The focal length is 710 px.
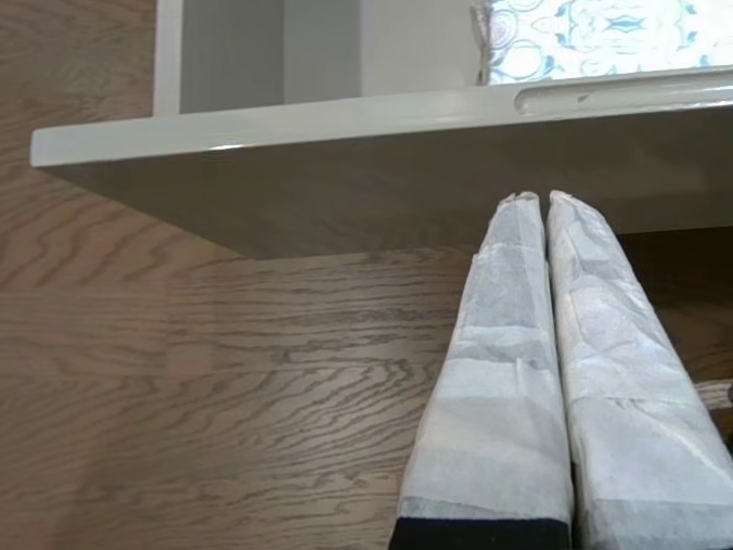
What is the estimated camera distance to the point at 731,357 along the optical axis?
0.791 m

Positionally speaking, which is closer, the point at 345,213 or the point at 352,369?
the point at 345,213

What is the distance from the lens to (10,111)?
3.699 feet

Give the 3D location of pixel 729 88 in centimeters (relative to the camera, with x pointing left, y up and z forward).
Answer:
(-15.1, 7.7, 27.1)

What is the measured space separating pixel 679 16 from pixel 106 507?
88.1 centimetres

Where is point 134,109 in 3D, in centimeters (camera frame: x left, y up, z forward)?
(32.0, 23.7, 106.3)

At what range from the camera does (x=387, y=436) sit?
0.884 m

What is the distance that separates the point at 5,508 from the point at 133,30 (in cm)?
68.0

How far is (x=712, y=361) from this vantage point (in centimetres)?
79.7

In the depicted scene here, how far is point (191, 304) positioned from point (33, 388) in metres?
0.244

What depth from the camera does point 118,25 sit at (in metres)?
1.105

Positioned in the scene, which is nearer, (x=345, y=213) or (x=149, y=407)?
(x=345, y=213)

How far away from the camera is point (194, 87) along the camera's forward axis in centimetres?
41.2

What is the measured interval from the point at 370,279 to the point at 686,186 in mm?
584

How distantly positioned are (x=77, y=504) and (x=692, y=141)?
920 mm

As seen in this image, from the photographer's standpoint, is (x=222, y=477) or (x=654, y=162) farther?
(x=222, y=477)

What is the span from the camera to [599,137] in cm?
30.3

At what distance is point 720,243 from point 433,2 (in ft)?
1.628

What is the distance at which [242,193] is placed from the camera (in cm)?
38.6

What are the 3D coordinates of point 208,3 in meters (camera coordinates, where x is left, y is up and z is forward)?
(0.091, 0.161, 0.435)

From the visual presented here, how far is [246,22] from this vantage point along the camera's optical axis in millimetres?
492
